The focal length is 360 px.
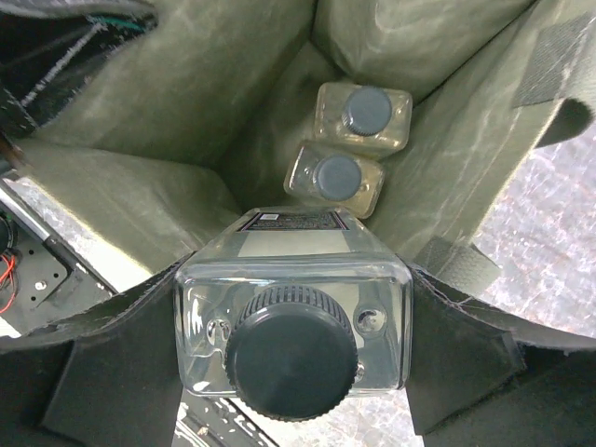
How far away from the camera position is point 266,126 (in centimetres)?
43.5

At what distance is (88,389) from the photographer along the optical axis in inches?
2.67

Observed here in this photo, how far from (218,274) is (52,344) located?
47 millimetres

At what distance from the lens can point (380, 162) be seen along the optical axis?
0.300 metres

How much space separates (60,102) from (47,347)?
0.134 metres

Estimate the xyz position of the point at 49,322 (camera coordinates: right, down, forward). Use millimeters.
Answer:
(-306, 121, 444)

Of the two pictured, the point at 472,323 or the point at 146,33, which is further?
the point at 146,33

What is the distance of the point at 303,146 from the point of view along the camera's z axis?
285 millimetres

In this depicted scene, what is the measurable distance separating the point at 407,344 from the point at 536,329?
0.125 feet

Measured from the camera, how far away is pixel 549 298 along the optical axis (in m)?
0.464

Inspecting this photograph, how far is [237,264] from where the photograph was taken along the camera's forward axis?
10.6cm

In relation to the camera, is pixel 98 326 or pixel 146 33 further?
pixel 146 33

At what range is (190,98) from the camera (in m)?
0.261

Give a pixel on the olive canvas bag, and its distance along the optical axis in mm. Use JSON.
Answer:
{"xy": [214, 102], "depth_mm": 306}

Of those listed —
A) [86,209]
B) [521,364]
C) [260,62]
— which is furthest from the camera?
[260,62]

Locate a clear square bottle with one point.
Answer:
(293,279)

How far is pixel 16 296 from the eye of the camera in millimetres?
438

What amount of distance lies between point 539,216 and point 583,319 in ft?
0.490

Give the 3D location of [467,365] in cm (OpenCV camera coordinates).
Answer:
(3.8, 3.1, 8.0)
